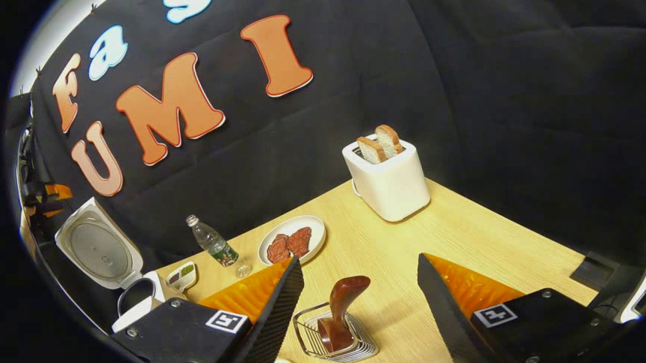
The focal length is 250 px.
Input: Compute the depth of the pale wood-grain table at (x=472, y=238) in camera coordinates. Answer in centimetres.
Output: The camera is 35.1 centimeters from the pale wood-grain table at (x=472, y=238).
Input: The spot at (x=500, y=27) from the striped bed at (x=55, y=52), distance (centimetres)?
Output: There isn't a striped bed in this view.
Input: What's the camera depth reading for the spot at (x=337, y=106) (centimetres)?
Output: 76.3 centimeters or so.
